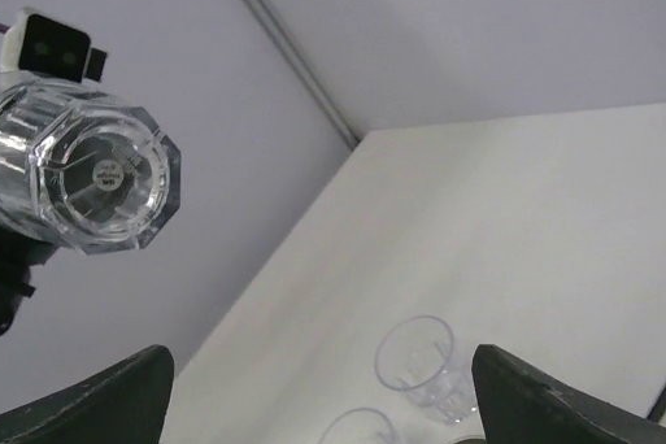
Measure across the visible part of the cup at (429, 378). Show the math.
Actual size ≈ 11.2 cm
Edges: (398, 326), (456, 422)
Size in pixels = √((456 − 398)² + (422 − 326)²) = 112 px
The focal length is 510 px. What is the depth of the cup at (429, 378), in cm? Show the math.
Depth = focal length × actual size ÷ size in pixels = 510 × 11.2 ÷ 112 = 51.0 cm
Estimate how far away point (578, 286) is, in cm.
52.5
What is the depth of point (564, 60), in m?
0.662
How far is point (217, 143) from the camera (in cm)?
91.7
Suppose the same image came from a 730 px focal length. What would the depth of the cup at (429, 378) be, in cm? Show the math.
Depth = focal length × actual size ÷ size in pixels = 730 × 11.2 ÷ 112 = 73.0 cm
